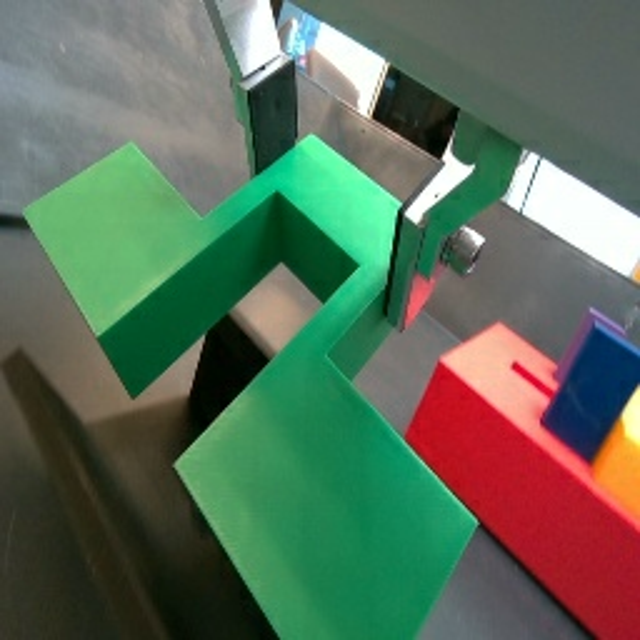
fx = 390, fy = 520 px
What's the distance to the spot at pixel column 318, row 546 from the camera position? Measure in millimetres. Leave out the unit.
90
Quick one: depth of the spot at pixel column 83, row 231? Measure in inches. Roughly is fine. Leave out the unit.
5
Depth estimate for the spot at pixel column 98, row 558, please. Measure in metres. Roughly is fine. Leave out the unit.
0.09
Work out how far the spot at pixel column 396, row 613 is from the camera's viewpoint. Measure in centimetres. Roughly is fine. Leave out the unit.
8
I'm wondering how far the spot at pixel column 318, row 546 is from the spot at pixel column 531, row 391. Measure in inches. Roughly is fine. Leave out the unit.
10
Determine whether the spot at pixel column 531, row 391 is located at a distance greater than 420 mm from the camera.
nope
